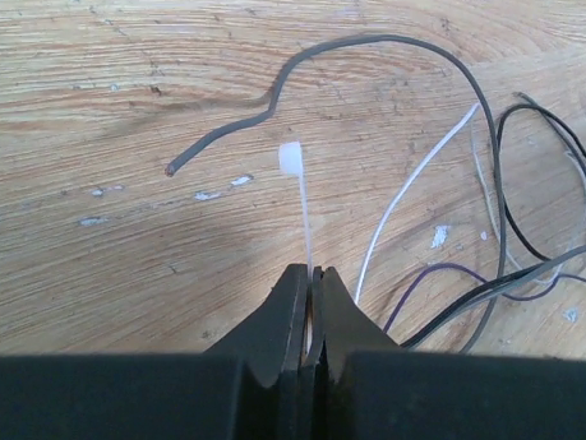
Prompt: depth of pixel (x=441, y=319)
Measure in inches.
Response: Around 8.5 in.

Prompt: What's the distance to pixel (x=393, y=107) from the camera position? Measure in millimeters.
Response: Around 237 mm.

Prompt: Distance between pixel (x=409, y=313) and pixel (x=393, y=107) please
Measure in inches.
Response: Around 3.8 in.

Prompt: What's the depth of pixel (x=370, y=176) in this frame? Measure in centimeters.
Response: Around 21.7 cm.

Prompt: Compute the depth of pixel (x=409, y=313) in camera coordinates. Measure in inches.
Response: Around 8.2 in.

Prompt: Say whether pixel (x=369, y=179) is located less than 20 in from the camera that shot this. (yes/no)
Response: Yes.

